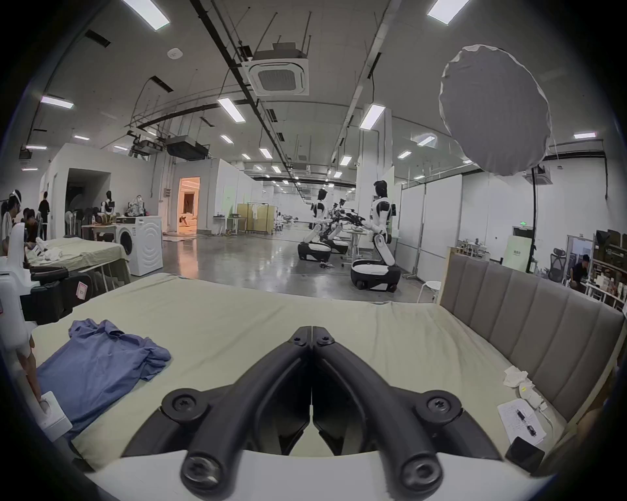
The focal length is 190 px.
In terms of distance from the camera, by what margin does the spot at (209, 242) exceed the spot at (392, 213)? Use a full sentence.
The depth offset of the spot at (209, 242) relative to the spot at (392, 213) is 9 feet.
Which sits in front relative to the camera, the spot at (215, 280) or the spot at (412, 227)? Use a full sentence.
Of the spot at (215, 280) and the spot at (412, 227), the one in front from the camera's view is the spot at (215, 280).
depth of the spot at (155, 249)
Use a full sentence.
Measured from the camera, the spot at (155, 249) is 7 feet away.
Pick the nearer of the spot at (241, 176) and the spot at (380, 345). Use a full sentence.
The spot at (241, 176) and the spot at (380, 345) differ in depth, and the closer of them is the spot at (380, 345).
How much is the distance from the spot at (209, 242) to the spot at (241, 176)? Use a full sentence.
A straight line from the spot at (209, 242) to the spot at (241, 176) would be 13 feet long.
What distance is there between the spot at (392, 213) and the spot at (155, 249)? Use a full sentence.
The straight-line distance between the spot at (392, 213) and the spot at (155, 249) is 12 feet.
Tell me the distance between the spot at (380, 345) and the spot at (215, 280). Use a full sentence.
The 3D distance between the spot at (380, 345) and the spot at (215, 280) comes to 8 feet.
